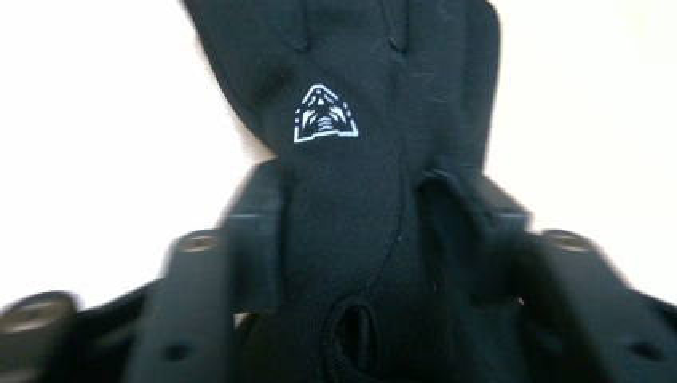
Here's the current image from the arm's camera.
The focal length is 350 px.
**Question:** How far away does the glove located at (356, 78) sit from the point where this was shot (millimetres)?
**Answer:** 111 mm

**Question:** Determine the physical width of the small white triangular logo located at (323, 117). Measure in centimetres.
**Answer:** 1.6 cm

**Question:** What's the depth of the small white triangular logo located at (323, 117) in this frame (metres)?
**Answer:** 0.103 m

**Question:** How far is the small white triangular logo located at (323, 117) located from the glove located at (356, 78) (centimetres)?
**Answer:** 1.9 cm

